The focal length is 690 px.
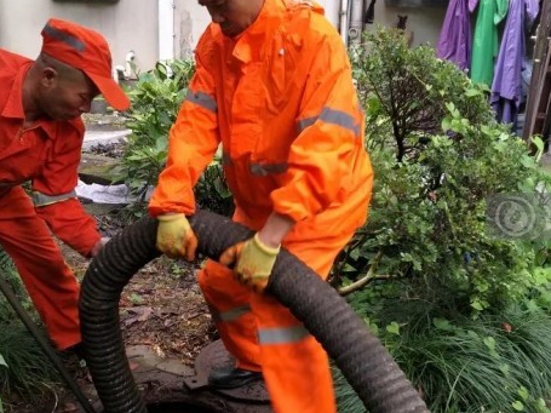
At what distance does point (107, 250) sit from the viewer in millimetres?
2626

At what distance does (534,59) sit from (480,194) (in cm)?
438

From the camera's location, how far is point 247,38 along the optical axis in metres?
2.44

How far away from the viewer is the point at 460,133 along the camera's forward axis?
358 centimetres

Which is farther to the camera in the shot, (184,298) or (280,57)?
(184,298)

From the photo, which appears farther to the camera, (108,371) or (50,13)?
(50,13)

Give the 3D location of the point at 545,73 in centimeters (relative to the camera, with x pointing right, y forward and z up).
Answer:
(270, 710, 133)

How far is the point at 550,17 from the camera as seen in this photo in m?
6.91

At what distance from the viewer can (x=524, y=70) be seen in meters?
7.55

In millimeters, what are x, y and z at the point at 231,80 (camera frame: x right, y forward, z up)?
(-165, 2588, 472)

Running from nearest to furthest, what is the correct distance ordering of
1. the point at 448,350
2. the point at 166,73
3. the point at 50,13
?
the point at 448,350
the point at 166,73
the point at 50,13

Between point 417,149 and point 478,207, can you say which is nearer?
point 478,207

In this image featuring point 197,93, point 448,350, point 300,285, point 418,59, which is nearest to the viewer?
point 300,285

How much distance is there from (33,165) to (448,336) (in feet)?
6.79

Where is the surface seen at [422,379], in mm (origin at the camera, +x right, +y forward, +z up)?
(658, 3138, -781)

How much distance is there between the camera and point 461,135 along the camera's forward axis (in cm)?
359

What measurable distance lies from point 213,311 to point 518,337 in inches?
59.4

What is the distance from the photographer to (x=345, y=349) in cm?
215

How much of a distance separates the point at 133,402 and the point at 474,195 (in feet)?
5.97

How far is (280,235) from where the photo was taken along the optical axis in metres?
2.21

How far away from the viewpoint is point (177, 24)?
28.6 ft

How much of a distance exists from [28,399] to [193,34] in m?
6.41

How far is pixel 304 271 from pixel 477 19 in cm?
603
